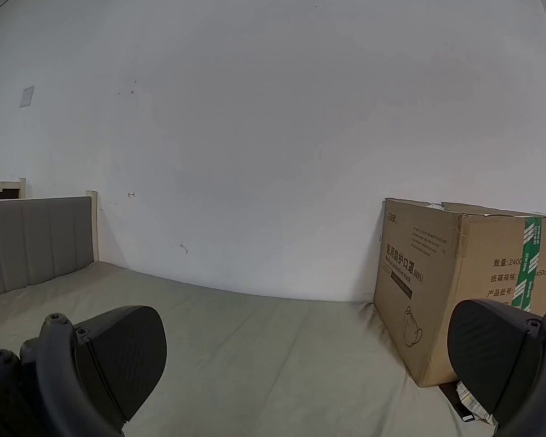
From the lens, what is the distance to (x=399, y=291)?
80.9 centimetres

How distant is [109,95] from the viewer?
1.17m

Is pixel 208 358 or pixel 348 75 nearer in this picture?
pixel 208 358

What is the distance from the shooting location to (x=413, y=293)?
0.69 metres

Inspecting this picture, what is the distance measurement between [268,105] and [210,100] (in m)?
0.28

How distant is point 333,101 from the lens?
1.03 meters

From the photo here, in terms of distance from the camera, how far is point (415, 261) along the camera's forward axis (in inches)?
27.66

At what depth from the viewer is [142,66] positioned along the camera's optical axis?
112.7 cm

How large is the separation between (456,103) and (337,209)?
0.81 m

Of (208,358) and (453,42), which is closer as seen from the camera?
(208,358)

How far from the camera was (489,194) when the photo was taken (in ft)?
3.21

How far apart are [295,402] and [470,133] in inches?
52.23

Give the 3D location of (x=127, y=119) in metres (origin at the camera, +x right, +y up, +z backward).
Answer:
(-0.797, 0.492, -1.172)

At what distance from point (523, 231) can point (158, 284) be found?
1387 millimetres

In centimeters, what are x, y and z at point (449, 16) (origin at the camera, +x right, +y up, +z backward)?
(94.1, 108.4, -85.3)

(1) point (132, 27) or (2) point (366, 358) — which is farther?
(1) point (132, 27)

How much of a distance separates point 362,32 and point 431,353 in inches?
52.74

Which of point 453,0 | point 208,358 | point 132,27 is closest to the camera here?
point 208,358

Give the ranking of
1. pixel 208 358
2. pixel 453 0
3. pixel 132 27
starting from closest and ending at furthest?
pixel 208 358 < pixel 453 0 < pixel 132 27

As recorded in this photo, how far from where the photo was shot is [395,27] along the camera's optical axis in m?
0.92

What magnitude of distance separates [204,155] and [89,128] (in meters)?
0.81

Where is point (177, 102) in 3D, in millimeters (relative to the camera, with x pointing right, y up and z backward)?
(-490, 549, -1126)

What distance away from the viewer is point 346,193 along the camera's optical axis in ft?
3.54
